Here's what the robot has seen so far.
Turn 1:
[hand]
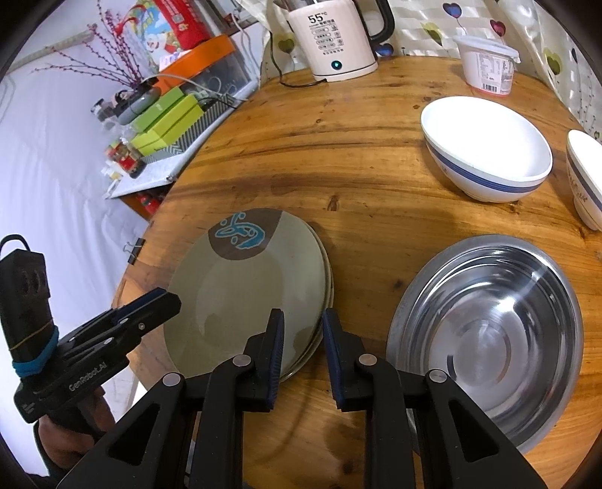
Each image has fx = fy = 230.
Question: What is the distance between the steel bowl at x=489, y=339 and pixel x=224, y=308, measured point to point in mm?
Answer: Approximately 187 mm.

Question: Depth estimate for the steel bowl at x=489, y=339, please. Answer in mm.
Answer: About 104 mm.

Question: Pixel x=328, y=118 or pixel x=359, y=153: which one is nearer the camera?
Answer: The closer one is pixel x=359, y=153.

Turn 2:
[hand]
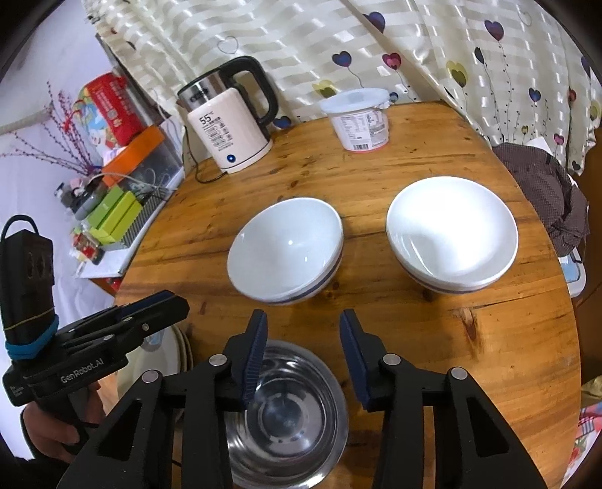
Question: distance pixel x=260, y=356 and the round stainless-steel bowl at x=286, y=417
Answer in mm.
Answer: Approximately 118 mm.

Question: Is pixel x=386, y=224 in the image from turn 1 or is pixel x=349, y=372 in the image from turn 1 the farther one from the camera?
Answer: The farther one is pixel x=386, y=224 in the image from turn 1.

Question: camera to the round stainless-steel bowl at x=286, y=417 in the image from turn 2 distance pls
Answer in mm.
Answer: Its depth is about 164 mm.

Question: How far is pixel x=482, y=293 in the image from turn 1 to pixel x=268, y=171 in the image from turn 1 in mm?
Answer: My estimate is 255 mm.

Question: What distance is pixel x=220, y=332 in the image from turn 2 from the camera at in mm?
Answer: Approximately 245 mm.

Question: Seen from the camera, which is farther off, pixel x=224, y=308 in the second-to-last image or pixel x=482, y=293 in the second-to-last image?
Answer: Looks like pixel x=224, y=308 in the second-to-last image.

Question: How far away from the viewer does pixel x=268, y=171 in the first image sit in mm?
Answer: Roughly 271 mm.

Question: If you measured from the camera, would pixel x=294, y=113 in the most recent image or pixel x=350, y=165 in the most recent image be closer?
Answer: Going with pixel x=350, y=165 in the most recent image.

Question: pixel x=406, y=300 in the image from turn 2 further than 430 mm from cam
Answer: No.

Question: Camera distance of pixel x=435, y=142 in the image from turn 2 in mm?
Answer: Its depth is about 302 mm.

